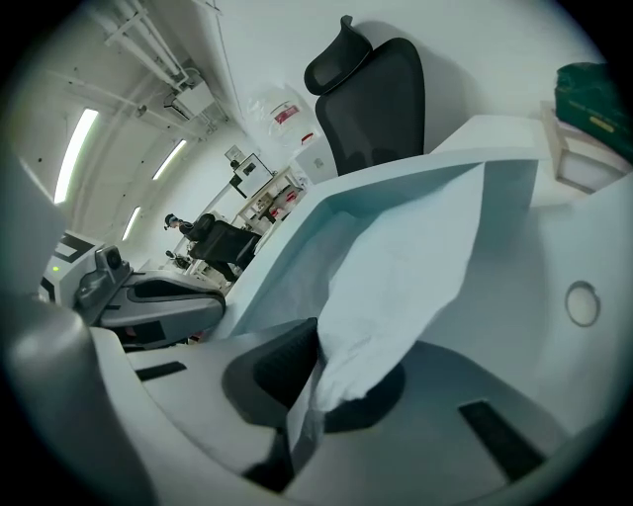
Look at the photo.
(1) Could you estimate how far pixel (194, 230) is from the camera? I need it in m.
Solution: 1.202 m.
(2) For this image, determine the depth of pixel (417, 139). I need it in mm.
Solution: 294 mm.
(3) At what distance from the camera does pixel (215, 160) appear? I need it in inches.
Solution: 159.9 in.
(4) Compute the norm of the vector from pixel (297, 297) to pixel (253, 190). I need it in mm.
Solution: 2289 mm.
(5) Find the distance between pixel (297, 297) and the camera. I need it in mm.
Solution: 126 mm.
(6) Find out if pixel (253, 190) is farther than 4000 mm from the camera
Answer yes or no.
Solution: No.
